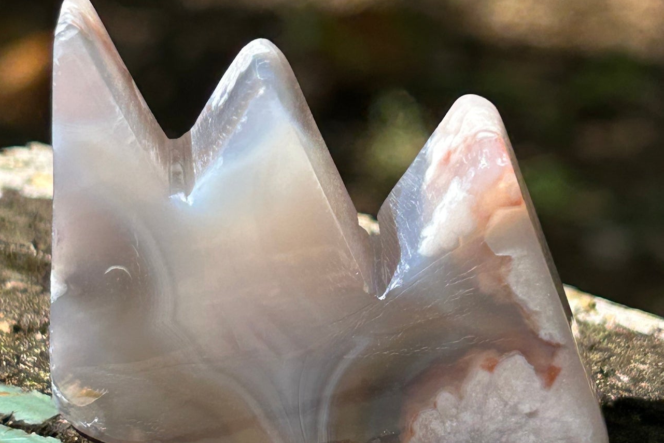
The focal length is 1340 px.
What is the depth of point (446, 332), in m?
0.142
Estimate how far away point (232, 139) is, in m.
0.139
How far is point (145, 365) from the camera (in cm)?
14.3
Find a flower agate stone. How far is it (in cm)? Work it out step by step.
Pixel: (298, 283)
Opposite edges: (54, 193), (593, 396)
Size in pixels = sqrt((593 - 54)**2 + (396 - 193)**2) = 576 px
Actual size ~ 6.1 cm
Distance from the camera = focal length * actual size / size in pixels = 1340 * 6.1 / 576 = 14.2 cm
